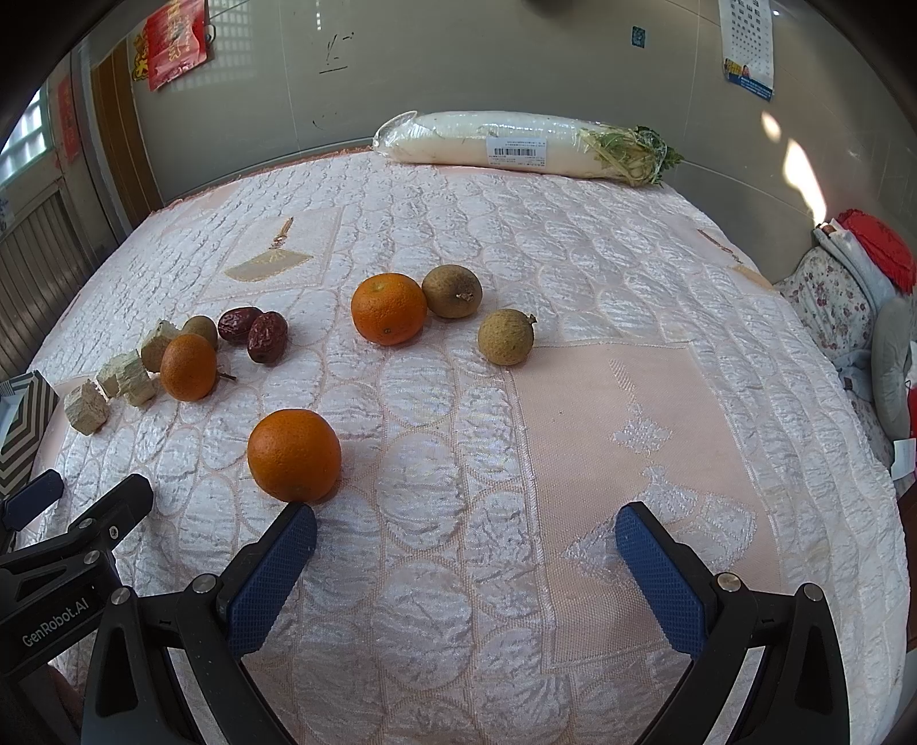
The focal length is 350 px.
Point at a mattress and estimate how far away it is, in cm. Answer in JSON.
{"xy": [457, 606], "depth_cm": 9.4}
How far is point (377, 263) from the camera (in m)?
0.20
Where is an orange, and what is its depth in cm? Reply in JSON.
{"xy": [390, 304], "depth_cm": 14.2}
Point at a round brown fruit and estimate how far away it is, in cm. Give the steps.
Pixel: (504, 334)
Edges: (501, 365), (509, 309)
Apparent size = √((509 − 501)² + (365 − 309)²) = 57 px
Actual size ≈ 2.4 cm
Depth = focal length × actual size / apparent size = 350 × 2.4 / 57 = 14.7 cm
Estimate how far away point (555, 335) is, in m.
0.16
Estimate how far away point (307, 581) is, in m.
0.10
